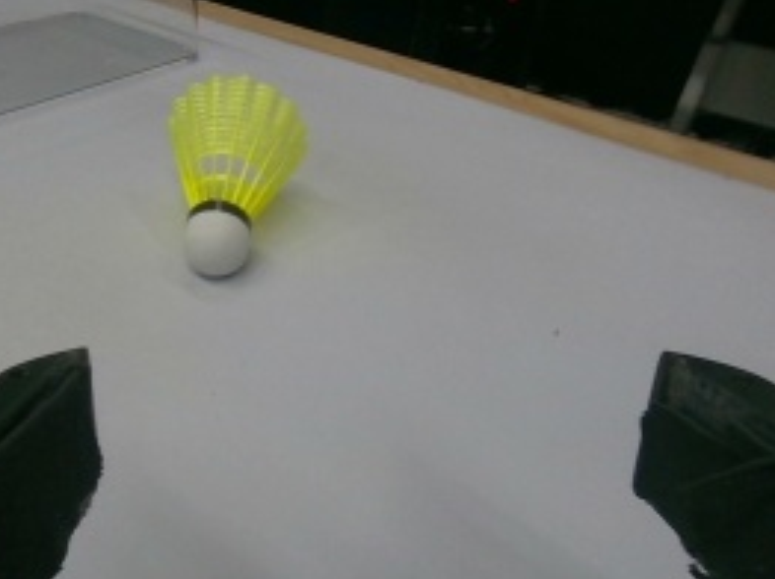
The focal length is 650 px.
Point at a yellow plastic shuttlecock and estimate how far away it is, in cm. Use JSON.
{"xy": [238, 128], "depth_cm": 27.0}
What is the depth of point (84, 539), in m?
0.178
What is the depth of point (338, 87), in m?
0.434
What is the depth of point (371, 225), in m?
0.306
